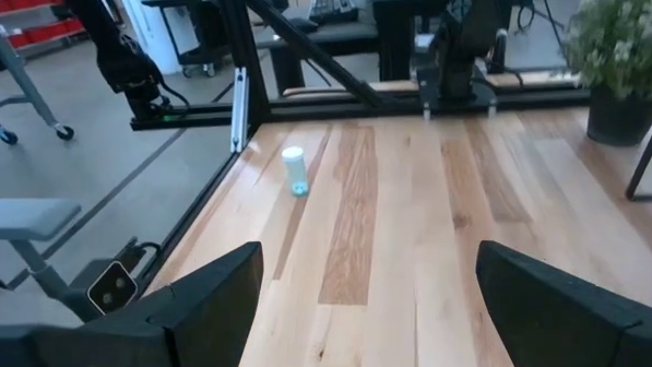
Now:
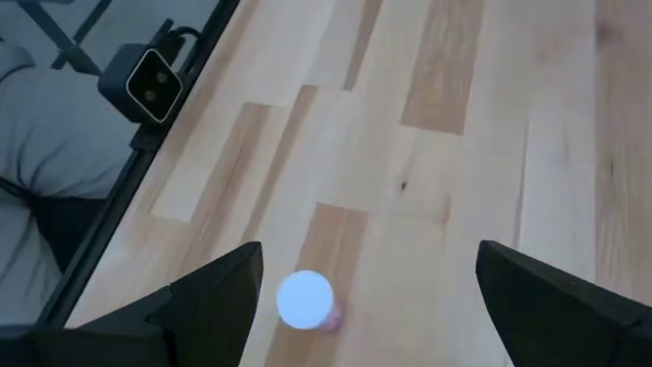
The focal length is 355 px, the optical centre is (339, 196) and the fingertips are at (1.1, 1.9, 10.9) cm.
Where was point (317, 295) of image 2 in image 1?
out of view
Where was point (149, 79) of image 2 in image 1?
[109, 284]
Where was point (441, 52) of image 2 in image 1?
[347, 244]
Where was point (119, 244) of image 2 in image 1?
out of view
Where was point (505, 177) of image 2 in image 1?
[402, 336]
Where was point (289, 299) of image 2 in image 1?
out of view
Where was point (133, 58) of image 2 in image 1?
[99, 270]
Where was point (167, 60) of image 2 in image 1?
[127, 269]
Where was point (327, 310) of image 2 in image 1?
out of view
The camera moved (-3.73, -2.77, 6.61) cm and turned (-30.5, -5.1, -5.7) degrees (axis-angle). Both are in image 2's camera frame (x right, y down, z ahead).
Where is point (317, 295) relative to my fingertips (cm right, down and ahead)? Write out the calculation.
Match in image 1: out of view, so can't triangulate
Estimated depth ≈ 16.4 cm
Right of the camera = (x − centre x) × depth / focal length = (317 − 339) × 16.4 / 355 = -1.0 cm
Down from the camera = (y − centre y) × depth / focal length = (295 − 196) × 16.4 / 355 = 4.6 cm
Offset = (right, down, depth) − fingertips = (-1.0, 4.6, 16.4) − (1.1, 1.9, 10.9) = (-2.1, 2.7, 5.5) cm
If I closed now, would that point be between the fingertips? no
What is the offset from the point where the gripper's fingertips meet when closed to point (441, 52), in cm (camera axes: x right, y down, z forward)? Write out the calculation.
Match in image 1: (347, 244)
Lens distortion: small
With the camera's turn undone = (347, 244) rotated by (30.5, 5.1, 5.7) degrees = (386, 49)
Shift in x = 386 − 441 = -55 px
Pixels from centre = 386 − 339 = 47 px
Depth = (focal length × move right − pixels from centre × move ahead) / shift = (355 × (-3.73) − 47 × 6.61) / (-55) = (-1324.15 − 310.67) / (-55) = -1634.82 / (-55) = 29.7 cm
Right of the camera = (x − centre x) × depth / focal length = (441 − 339) × 29.7 / 355 = 8.5 cm
Down from the camera = (y − centre y) × depth / focal length = (52 − 196) × 29.7 / 355 = -12.0 cm
Offset = (right, down, depth) − fingertips = (8.5, -12.0, 29.7) − (1.1, 1.9, 10.9) = (7.4, -13.9, 18.8) cm
If I closed now, would that point be between the fingertips? no
